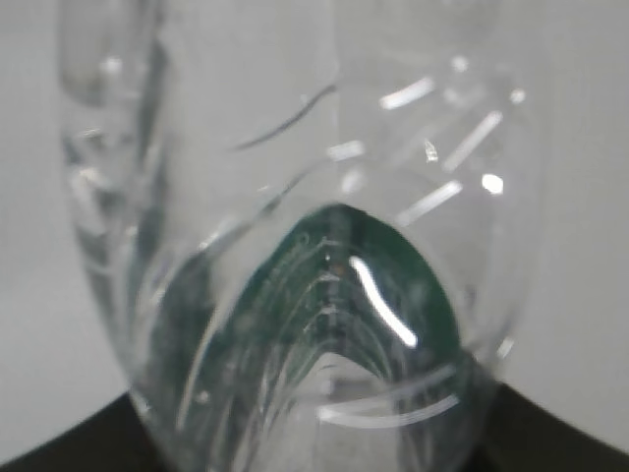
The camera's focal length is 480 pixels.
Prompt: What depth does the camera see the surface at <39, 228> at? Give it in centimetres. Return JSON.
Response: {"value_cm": 27.7}

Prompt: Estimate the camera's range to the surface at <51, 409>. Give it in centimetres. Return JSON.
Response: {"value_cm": 32.1}

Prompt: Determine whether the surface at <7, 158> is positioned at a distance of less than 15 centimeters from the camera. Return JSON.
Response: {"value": false}

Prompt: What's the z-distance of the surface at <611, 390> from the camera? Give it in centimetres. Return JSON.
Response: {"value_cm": 25.8}

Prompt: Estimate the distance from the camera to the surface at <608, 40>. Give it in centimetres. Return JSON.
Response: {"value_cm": 28.0}

